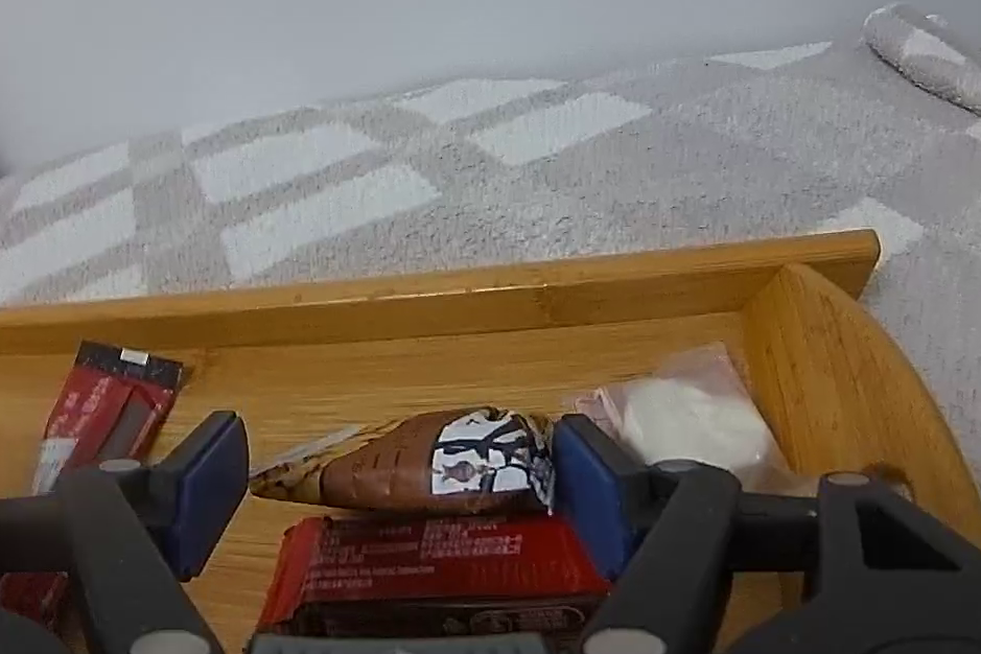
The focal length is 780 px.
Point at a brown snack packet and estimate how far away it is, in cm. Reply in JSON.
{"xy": [447, 458], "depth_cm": 14.6}
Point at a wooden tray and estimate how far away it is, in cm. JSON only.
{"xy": [307, 364], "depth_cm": 24.1}
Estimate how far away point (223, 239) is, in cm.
35.3
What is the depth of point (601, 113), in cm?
38.7
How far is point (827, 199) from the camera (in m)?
0.264
